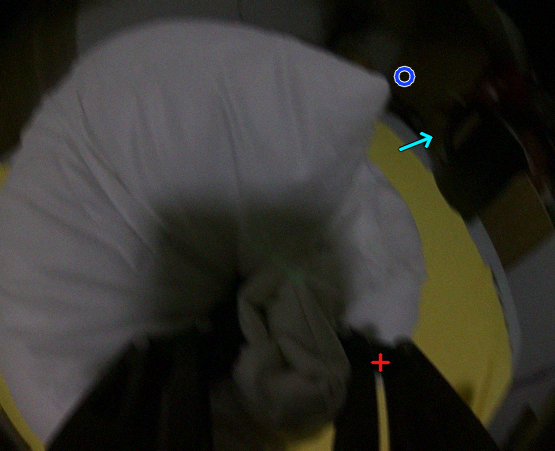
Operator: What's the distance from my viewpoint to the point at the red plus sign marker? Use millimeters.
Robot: ~64 millimetres
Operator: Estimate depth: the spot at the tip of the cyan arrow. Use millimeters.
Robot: ~1160 millimetres
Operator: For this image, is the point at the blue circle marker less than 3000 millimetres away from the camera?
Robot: yep
